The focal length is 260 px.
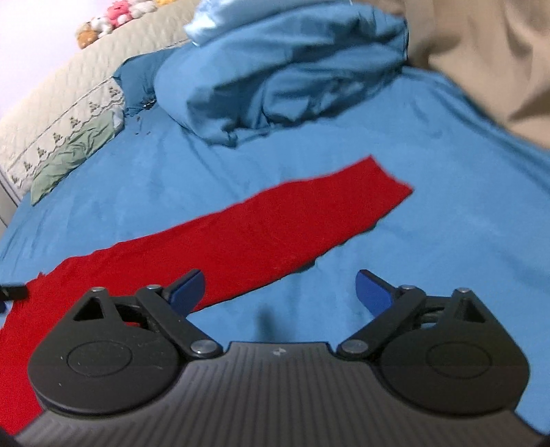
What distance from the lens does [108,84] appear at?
111.7 cm

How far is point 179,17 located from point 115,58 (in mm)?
475

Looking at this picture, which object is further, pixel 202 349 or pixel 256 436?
pixel 202 349

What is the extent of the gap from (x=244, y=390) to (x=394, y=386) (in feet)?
0.11

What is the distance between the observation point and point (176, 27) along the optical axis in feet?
3.82

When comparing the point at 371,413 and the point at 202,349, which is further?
the point at 202,349

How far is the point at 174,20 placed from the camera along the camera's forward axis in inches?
44.68

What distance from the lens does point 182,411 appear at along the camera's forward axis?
0.04 m

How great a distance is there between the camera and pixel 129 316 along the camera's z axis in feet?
0.26

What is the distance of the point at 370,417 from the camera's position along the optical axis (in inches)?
1.45

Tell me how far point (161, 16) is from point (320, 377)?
1819mm

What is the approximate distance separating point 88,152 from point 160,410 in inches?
51.64

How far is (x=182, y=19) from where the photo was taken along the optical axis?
1.15 meters

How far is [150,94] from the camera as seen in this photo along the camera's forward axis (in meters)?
1.13

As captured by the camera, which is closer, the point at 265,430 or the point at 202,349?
the point at 265,430

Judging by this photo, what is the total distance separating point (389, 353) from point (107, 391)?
6.8 centimetres

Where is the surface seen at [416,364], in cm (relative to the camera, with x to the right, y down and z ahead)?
(3.3, 3.5, 4.7)

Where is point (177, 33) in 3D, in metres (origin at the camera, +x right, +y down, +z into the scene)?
(-0.631, -1.151, 1.181)

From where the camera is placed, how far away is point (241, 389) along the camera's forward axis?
4.6 cm

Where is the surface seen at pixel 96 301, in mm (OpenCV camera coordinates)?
(-68, 31, 74)

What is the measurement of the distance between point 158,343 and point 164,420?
0.02 m
